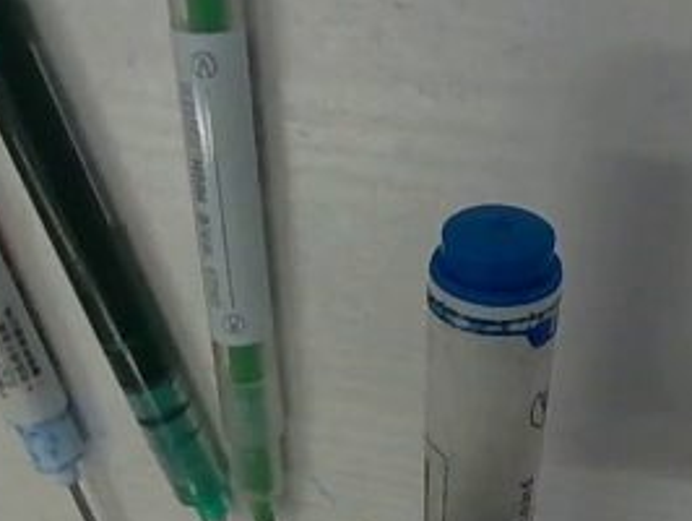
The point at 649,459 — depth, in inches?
6.1 inches
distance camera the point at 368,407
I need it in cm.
17.1 centimeters
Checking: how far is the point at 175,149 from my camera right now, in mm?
161 millimeters
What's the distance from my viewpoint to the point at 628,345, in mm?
147 millimeters
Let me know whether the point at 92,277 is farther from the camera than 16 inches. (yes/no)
no
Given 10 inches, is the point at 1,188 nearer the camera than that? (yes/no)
yes
